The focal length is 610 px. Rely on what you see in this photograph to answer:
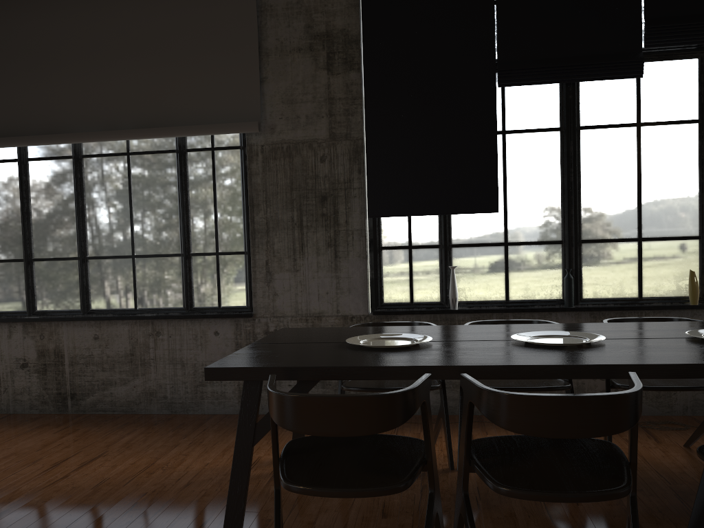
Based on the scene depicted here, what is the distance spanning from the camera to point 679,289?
5.53m

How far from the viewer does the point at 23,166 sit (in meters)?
6.29

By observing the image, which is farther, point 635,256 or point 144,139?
point 144,139

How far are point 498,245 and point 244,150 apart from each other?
2616mm

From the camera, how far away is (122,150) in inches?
243

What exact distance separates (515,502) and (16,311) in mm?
5362

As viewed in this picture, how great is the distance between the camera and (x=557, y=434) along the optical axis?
2.35 meters

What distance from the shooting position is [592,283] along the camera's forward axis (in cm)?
563

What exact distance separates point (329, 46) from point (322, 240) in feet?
5.97

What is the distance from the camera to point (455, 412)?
18.9 ft

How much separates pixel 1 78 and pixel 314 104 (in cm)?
322

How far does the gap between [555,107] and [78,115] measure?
181 inches

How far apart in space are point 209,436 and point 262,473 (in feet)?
3.71

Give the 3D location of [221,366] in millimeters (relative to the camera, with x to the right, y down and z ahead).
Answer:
(-666, 421, 3113)

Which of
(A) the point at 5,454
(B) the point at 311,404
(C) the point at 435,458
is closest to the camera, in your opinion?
(B) the point at 311,404

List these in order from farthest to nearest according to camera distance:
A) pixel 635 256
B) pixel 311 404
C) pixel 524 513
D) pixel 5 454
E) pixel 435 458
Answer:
pixel 635 256, pixel 5 454, pixel 524 513, pixel 435 458, pixel 311 404

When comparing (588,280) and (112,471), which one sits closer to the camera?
(112,471)

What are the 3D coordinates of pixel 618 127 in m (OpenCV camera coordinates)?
(2.41, -1.41, 5.52)

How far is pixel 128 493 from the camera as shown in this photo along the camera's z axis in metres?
4.08

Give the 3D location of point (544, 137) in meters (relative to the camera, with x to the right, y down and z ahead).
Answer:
(1.77, -1.34, 5.62)

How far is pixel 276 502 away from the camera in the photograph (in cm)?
292

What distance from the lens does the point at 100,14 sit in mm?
5958

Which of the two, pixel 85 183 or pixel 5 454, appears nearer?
pixel 5 454
